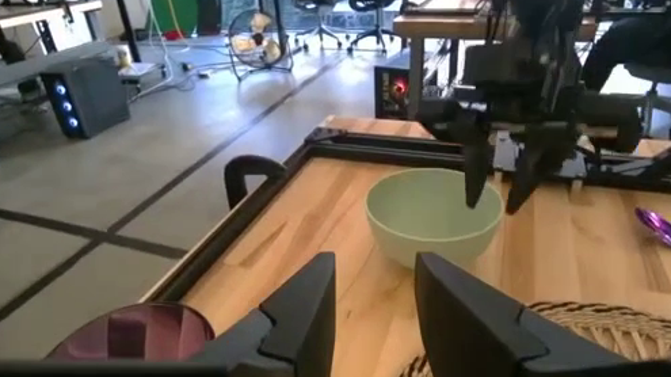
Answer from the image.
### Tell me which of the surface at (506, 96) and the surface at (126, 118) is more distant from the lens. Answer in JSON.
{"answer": "surface at (126, 118)"}

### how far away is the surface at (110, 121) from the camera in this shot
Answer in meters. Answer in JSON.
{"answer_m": 3.56}

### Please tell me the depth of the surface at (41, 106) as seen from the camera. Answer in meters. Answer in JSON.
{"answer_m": 3.75}

